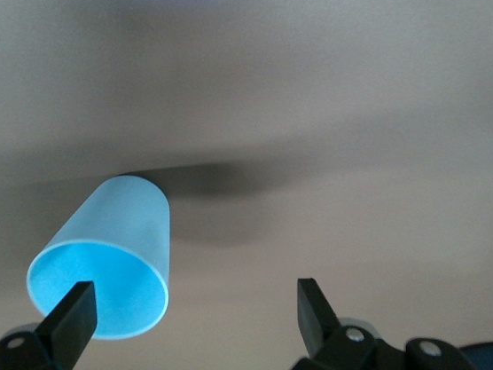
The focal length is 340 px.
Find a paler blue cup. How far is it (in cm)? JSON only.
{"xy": [113, 245], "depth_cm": 17.3}
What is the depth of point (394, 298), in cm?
30.6
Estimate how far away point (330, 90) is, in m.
0.217
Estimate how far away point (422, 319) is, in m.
0.319
